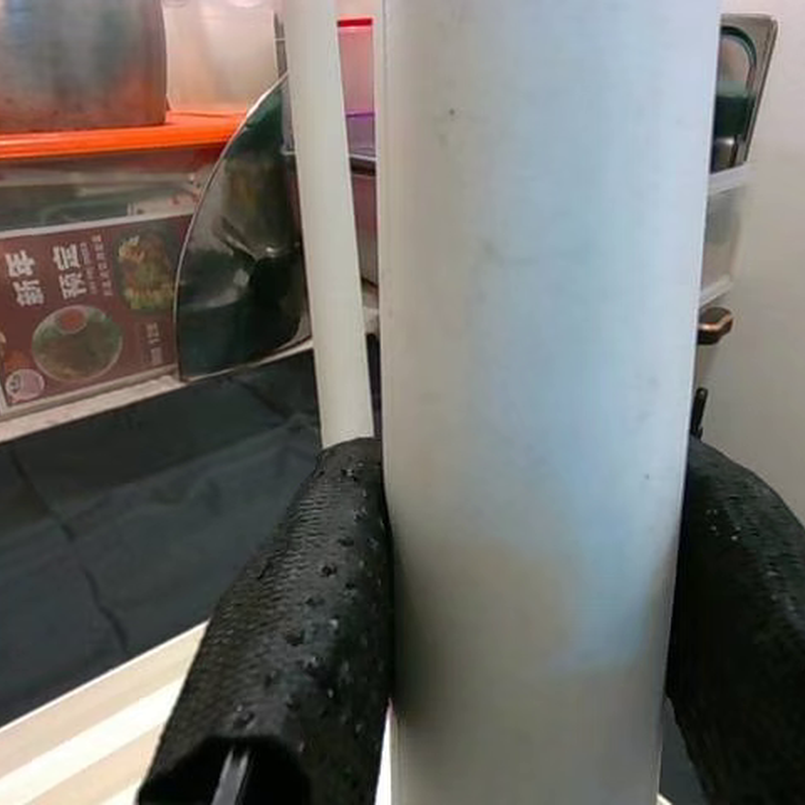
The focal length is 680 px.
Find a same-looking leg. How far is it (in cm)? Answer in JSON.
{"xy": [545, 336], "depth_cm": 6.3}
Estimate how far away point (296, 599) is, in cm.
5.9
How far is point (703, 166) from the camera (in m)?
0.07
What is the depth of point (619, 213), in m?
0.06
